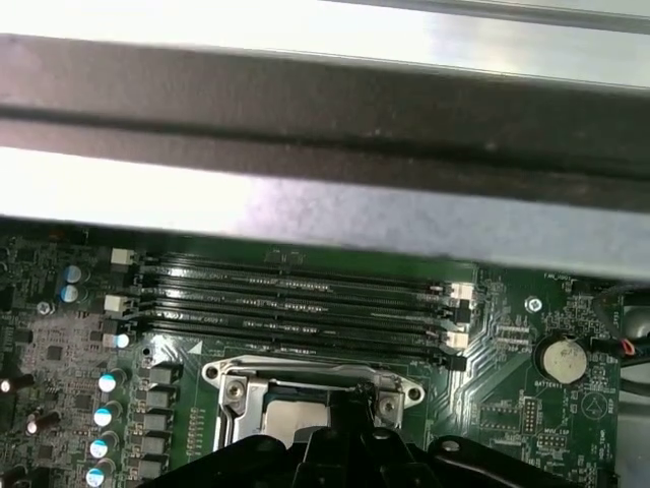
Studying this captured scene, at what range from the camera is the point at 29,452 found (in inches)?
7.32

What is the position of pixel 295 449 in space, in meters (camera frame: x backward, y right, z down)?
(-0.106, -0.008, 0.053)

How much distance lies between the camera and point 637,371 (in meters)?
0.203

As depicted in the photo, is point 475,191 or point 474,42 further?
point 474,42

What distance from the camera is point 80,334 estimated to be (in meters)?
0.189

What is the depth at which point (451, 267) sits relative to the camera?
0.189 meters

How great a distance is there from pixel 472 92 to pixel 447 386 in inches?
6.85

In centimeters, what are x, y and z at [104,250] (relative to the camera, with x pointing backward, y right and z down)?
(-19.2, -10.5, 0.0)

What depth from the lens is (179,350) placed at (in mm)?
189

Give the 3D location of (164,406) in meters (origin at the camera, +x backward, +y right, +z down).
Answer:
(-0.181, -0.072, 0.071)

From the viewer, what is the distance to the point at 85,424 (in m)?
0.187

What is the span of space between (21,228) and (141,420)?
0.109 meters

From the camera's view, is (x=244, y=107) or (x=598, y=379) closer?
(x=244, y=107)

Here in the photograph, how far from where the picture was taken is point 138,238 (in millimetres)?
187

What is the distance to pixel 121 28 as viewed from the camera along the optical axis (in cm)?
21.3

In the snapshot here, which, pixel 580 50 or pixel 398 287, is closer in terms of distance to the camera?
pixel 398 287

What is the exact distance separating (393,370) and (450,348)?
2.9 cm

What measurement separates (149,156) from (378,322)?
159mm

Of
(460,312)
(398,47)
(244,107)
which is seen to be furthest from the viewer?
(398,47)

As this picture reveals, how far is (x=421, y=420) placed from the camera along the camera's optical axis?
0.614 ft

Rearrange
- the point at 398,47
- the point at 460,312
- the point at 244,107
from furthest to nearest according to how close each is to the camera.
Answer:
the point at 398,47
the point at 460,312
the point at 244,107

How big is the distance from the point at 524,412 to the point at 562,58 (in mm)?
185

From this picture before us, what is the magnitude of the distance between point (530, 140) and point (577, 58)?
0.751ft
